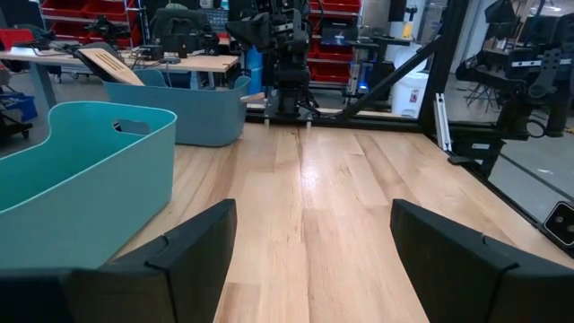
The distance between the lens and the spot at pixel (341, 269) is 31.1 cm.
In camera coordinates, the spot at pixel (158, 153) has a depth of 33.5 cm.
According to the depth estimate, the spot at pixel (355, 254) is 33.4 cm from the camera.
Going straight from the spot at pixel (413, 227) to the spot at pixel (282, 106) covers 66.2 cm.
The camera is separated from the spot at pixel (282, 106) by 72.8 cm.
